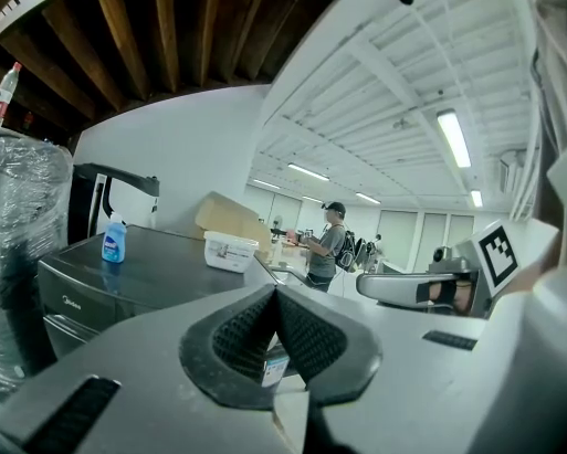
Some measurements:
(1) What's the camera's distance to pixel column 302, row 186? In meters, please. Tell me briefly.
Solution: Estimated at 5.17 metres.
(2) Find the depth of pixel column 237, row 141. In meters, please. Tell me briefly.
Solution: 1.56 metres.
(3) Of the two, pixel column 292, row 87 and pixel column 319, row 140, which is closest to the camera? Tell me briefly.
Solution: It's pixel column 292, row 87.
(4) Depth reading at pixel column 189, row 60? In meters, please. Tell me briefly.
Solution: I'd estimate 0.79 metres.
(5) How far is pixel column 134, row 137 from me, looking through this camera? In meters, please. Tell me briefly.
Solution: It's 1.03 metres away.
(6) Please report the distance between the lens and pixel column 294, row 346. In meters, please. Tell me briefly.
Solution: 0.09 metres, roughly.
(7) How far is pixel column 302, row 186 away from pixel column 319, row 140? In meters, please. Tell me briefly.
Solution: About 2.51 metres apart.
